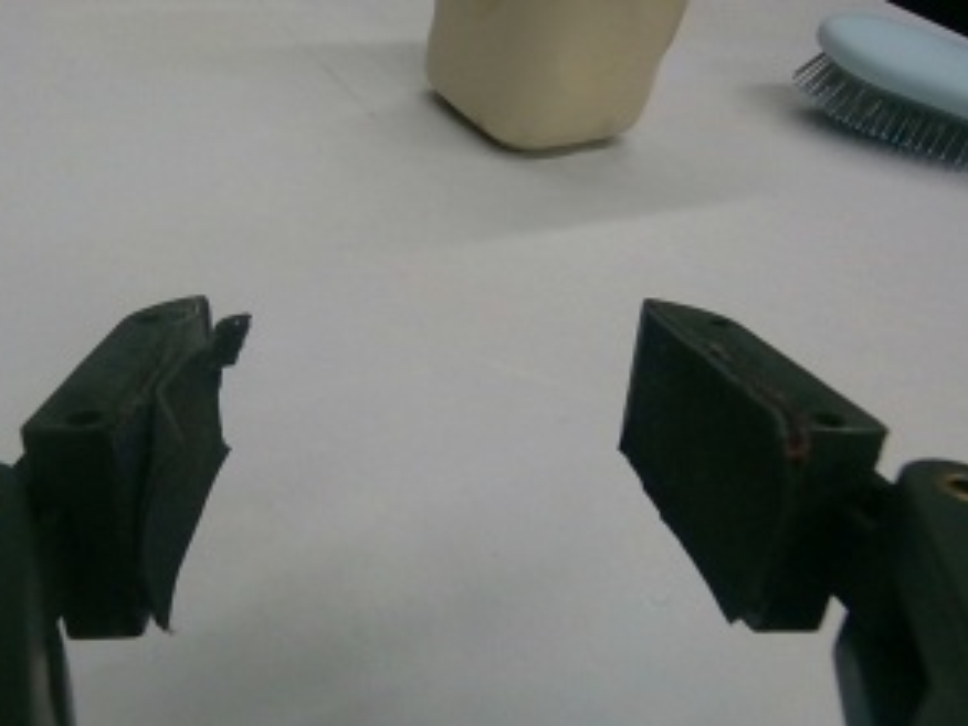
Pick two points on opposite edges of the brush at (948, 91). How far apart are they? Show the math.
Real span: about 5.9 cm
Opposite edges: (921, 158), (967, 48)
Apparent span = sqrt((967 - 921)^2 + (158 - 48)^2) = 119 px
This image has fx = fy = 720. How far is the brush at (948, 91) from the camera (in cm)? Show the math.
Distance from the camera = focal length * real span / apparent span = 720 * 5.9 / 119 = 35.7 cm
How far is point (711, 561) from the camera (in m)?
0.091
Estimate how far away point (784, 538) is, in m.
0.079
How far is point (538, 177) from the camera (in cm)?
29.3
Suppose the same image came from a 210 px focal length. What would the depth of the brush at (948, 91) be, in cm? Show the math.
Distance from the camera = focal length * real span / apparent span = 210 * 5.9 / 119 = 10.4 cm
